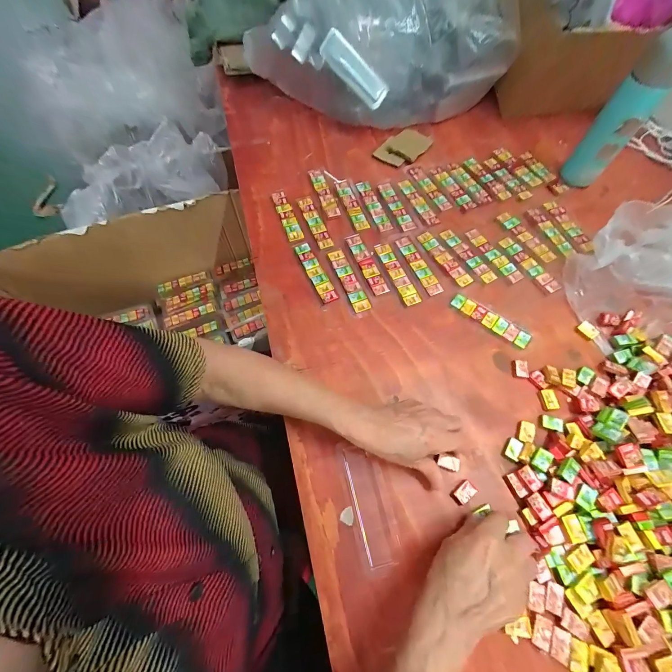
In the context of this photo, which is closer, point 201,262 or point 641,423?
point 641,423

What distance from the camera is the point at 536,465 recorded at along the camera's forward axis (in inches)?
14.26

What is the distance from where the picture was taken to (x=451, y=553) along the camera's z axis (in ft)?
0.914

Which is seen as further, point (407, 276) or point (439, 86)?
point (439, 86)

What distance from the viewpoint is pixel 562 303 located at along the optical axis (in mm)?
474

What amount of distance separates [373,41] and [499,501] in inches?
29.36

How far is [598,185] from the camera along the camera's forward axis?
59.2 centimetres

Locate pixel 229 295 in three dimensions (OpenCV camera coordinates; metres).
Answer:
(-0.276, -0.104, 0.794)

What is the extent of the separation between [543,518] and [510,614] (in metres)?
0.118

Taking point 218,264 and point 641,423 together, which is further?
point 218,264

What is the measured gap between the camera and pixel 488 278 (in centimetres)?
48.7

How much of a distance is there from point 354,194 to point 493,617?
0.588 metres

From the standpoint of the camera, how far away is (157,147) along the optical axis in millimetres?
927

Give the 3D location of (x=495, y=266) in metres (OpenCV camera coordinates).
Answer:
(0.257, -0.112, 0.498)

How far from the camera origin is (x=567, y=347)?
444 mm

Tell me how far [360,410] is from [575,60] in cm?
77.8

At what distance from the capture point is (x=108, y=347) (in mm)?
230

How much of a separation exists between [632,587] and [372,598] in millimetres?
262

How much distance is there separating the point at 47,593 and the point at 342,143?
0.765 metres

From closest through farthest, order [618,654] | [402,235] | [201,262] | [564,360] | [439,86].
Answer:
[618,654] → [564,360] → [402,235] → [439,86] → [201,262]

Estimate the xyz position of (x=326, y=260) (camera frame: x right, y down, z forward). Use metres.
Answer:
(-0.016, -0.124, 0.504)

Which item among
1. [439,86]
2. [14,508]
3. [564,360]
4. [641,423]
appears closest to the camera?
[14,508]

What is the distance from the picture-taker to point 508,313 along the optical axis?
0.465 m
